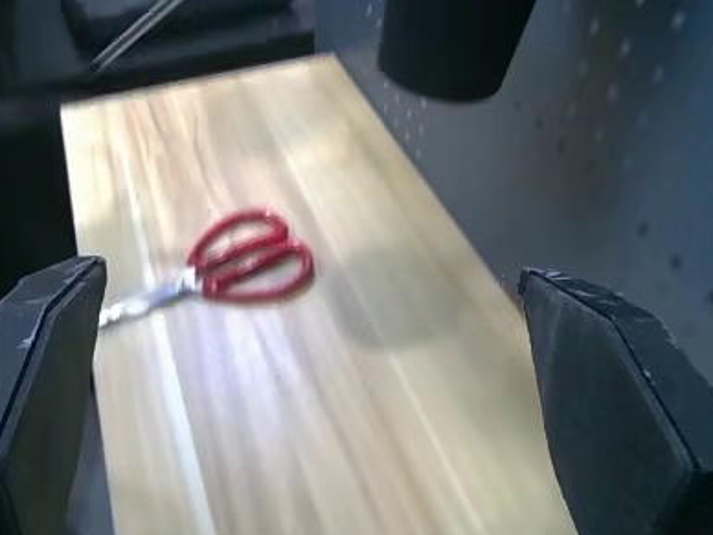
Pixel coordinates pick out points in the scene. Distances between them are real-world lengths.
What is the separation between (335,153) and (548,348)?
54.6cm

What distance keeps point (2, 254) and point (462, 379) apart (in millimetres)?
817

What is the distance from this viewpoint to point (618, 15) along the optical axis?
1.190ft

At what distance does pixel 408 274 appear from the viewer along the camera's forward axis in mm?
547

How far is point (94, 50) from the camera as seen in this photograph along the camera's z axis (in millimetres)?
972

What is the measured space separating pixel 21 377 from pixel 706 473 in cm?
7.8

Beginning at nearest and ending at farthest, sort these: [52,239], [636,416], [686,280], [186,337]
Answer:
[636,416] → [686,280] → [186,337] → [52,239]

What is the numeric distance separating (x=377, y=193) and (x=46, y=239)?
62.5 cm

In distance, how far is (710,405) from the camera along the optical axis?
3.60 inches

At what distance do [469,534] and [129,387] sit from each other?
0.223 metres

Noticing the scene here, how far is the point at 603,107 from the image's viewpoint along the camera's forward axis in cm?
39.0

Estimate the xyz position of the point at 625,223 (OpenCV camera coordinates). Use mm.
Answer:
(137, -23, 397)

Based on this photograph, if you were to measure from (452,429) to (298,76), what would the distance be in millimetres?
435

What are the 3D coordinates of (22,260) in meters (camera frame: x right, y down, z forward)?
(-0.506, -0.010, 1.054)

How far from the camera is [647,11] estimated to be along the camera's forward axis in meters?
0.344

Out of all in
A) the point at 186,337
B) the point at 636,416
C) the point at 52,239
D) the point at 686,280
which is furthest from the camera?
the point at 52,239

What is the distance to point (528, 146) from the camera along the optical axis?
1.528 feet

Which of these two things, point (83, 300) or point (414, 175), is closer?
point (83, 300)

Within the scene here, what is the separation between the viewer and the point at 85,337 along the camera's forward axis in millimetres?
111

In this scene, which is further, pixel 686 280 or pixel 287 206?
pixel 287 206

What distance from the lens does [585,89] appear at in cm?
39.9

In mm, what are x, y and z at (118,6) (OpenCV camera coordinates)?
(-327, -360, 964)

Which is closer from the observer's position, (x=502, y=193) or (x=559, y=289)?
(x=559, y=289)
